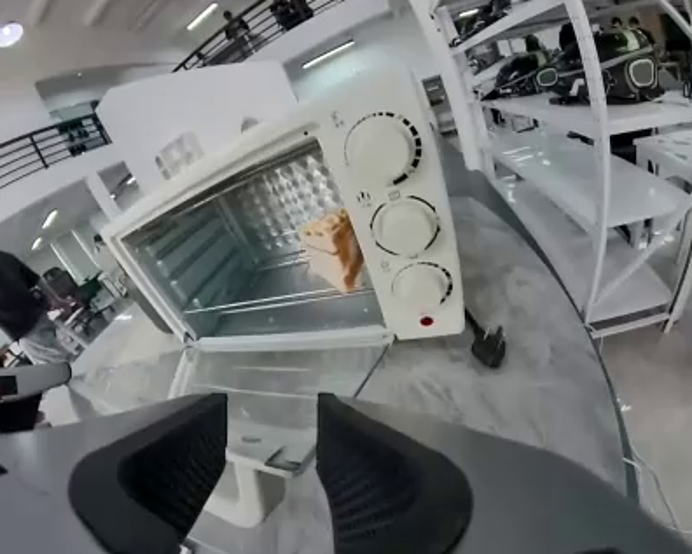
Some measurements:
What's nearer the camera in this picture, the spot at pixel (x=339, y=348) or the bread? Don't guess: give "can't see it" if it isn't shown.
bread
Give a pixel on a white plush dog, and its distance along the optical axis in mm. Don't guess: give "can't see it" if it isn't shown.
can't see it
